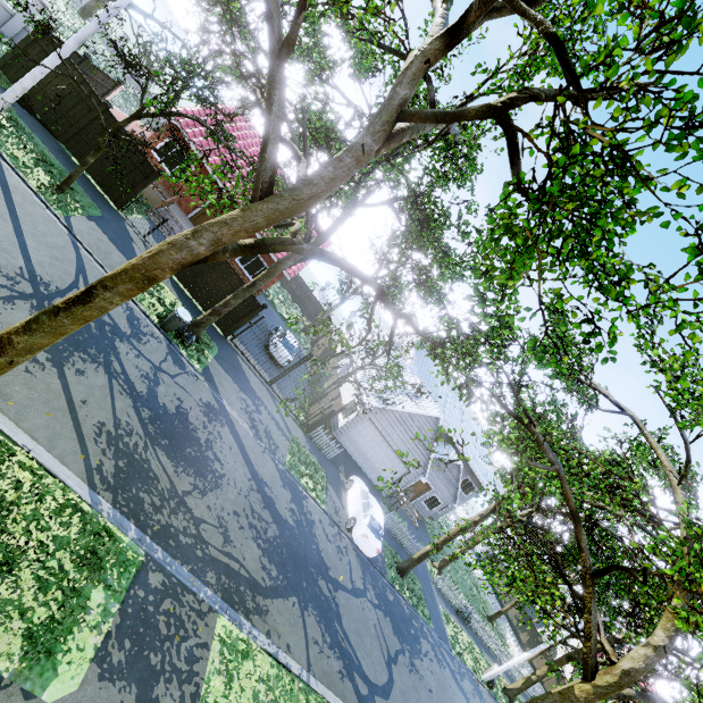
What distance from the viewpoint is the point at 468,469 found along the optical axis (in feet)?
111

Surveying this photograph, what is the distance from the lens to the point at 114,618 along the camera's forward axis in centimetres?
642

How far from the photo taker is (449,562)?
26.4 meters

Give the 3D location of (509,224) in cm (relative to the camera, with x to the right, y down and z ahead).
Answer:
(224, -181, 513)

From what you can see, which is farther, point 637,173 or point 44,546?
point 44,546

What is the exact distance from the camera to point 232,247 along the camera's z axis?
18.4ft

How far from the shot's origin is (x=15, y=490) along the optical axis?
630 cm

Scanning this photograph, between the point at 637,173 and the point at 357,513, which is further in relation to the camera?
the point at 357,513

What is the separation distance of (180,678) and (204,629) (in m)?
1.10

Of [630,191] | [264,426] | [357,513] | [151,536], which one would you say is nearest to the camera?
[630,191]

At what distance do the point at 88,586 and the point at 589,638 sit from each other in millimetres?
10387

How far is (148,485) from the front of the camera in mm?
8824

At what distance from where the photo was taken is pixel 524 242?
5.22 m

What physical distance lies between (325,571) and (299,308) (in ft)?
99.3

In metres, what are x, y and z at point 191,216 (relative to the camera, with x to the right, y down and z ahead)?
(-9.30, -7.86, 21.12)

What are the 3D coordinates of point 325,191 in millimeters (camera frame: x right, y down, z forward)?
(-387, -2376, 5370)

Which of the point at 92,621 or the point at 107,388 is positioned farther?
the point at 107,388

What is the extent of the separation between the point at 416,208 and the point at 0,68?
55.1 ft

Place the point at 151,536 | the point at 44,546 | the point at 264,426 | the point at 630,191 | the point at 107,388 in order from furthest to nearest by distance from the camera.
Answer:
the point at 264,426
the point at 107,388
the point at 151,536
the point at 44,546
the point at 630,191

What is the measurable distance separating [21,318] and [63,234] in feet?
15.4

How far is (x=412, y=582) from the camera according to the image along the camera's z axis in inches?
831

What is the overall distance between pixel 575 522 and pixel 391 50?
11077mm

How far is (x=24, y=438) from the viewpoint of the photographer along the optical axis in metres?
6.97
